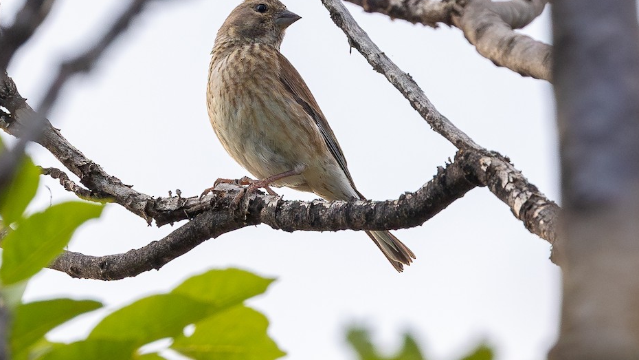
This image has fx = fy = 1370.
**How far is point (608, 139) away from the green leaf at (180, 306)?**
I'd say 183 millimeters.

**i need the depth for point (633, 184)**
440 millimeters from the camera.

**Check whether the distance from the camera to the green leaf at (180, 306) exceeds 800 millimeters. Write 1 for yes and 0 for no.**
0

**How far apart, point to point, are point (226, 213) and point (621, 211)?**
It comes to 417 millimeters.

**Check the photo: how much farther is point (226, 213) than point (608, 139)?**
Just about 375 millimeters.

